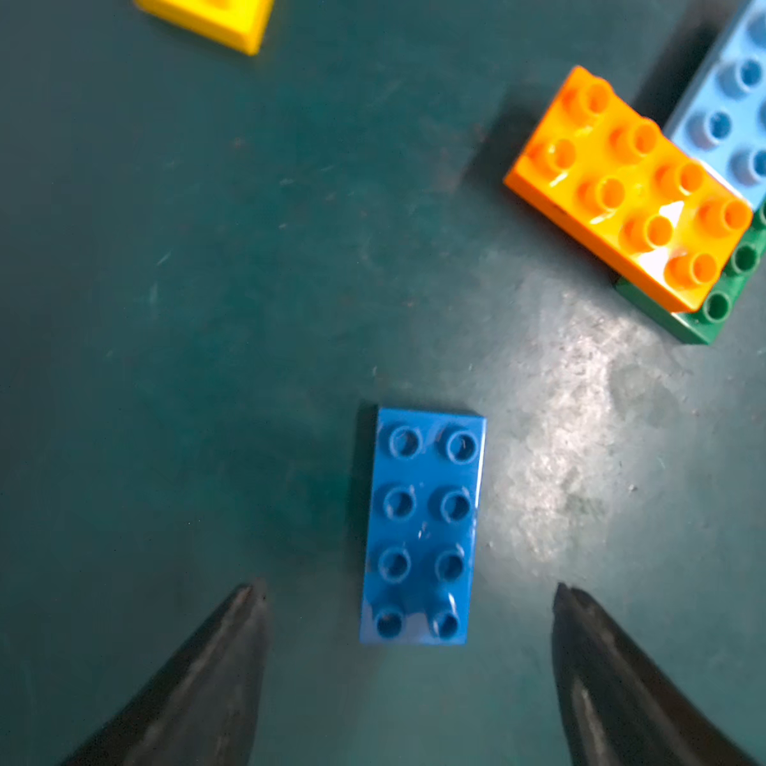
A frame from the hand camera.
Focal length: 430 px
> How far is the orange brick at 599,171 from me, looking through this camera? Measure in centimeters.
11.6 centimeters
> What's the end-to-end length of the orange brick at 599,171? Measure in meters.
0.062 meters
